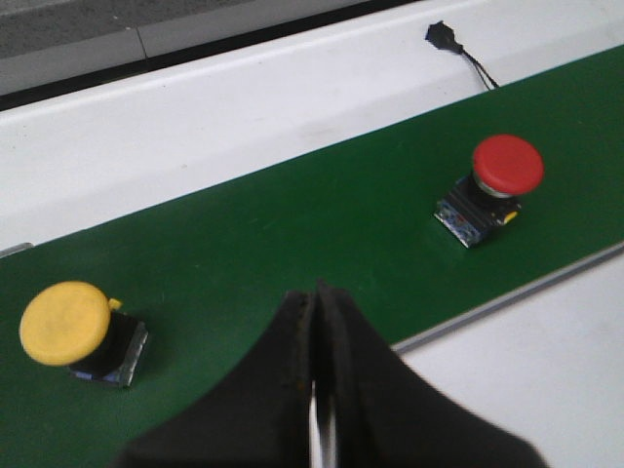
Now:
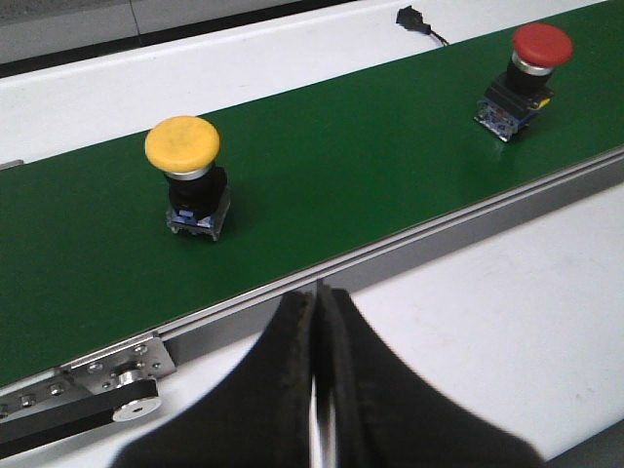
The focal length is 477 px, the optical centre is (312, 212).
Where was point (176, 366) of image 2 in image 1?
hidden
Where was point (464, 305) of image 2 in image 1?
[493, 384]
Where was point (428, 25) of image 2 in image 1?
[460, 45]
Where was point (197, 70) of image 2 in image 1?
[210, 100]
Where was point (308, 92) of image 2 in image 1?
[332, 151]
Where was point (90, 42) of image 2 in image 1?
[94, 68]
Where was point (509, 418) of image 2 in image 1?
out of view
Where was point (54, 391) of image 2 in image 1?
out of view
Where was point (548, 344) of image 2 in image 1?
[579, 429]
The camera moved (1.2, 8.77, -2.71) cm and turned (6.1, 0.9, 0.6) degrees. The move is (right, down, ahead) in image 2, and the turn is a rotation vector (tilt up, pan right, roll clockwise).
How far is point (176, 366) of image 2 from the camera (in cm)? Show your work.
Same point in image 1: hidden, so can't triangulate
Depth by eye ≈ 32.3 cm
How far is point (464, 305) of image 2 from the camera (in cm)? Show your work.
Same point in image 1: (493, 384)
Lens distortion: small
Corrected for the turn = (493, 384) rotated by (-6.1, -0.9, -0.6) degrees = (495, 441)
Disparity in y = 441 − 305 = 136 px
Pixels from centre = 441 − 212 = 229 px
Depth = (focal length × move down − pixels from centre × move ahead) / disparity = (477 × 8.77 − 229 × (-2.71)) / 136 = (4183.29 − (-620.59)) / 136 = 4803.88 / 136 = 35.3 cm
